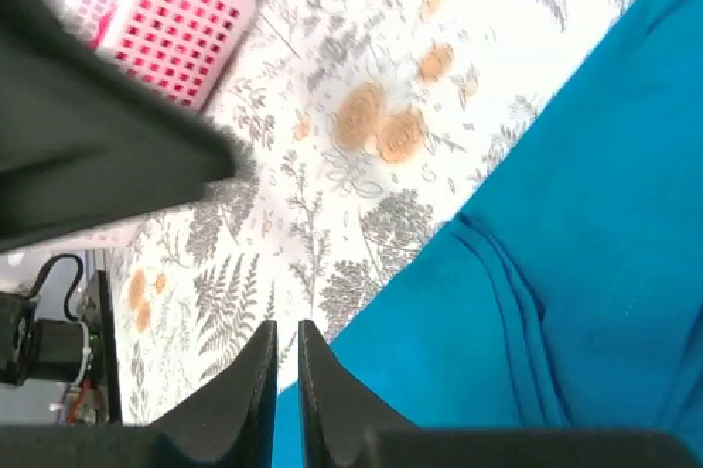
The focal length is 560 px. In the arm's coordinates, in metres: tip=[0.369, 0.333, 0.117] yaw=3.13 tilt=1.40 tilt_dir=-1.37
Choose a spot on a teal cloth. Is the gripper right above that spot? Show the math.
Teal cloth: pixel (576, 299)
Spot straight below the gripper: (491, 377)
Error right in the picture ~ 0.037 m
Error up in the picture ~ 0.020 m
Picture right, in the arm's axes = (cos(yaw), sin(yaw)) = (cos(3.13), sin(3.13)) = (-1.000, 0.012)
Picture up, in the arm's axes = (-sin(yaw), cos(yaw)) = (-0.012, -1.000)
Move = error right * picture right + error up * picture up = 0.037 * (-1.000, 0.012) + 0.020 * (-0.012, -1.000) = (-0.037, -0.020) m
Target = tip + move = (0.369, 0.333) + (-0.037, -0.020) = (0.332, 0.313) m
Distance to move = sqrt((-0.037)**2 + (-0.020)**2) = 0.042 m
Lined up (within 0.02 m)? 0.042 >= 0.02, so no
